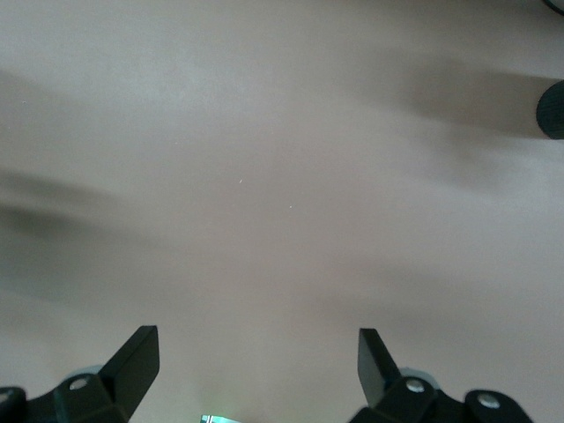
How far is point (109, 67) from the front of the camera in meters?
0.585

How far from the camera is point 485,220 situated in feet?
1.956

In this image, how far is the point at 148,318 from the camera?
661 mm

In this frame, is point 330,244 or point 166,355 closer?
point 330,244

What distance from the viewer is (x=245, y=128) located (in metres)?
0.591

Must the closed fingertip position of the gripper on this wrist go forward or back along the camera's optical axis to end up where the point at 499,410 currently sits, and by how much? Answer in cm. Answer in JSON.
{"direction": "back", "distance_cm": 7.2}

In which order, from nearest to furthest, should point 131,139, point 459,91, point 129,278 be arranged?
point 459,91 → point 131,139 → point 129,278

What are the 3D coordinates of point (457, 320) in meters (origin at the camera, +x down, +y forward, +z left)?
(0.200, 0.629, -0.322)

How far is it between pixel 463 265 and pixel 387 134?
274 millimetres

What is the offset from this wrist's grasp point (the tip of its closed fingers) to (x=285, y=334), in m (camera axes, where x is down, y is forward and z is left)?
(0.173, 0.488, -0.014)

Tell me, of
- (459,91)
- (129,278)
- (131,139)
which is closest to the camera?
(459,91)

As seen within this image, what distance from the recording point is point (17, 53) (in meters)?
0.588

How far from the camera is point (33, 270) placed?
0.656 metres

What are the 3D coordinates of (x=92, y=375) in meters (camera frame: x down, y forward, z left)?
(0.057, 0.119, 0.068)

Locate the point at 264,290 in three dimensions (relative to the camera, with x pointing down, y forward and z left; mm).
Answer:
(145, 638, 36)

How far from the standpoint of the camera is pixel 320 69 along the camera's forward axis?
0.569 metres

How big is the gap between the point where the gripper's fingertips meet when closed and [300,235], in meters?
0.456

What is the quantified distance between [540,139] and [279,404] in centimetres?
68.0

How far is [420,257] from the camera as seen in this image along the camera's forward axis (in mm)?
613

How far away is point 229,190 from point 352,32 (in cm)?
33.6

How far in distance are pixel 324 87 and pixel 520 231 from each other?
426 mm

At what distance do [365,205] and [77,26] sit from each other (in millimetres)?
584

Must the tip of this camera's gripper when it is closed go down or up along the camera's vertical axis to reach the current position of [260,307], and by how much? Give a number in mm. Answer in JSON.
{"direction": "down", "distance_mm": 120}

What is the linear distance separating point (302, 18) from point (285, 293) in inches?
18.81

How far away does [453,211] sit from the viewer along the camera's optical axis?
1.958 feet

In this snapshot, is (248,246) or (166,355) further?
(166,355)
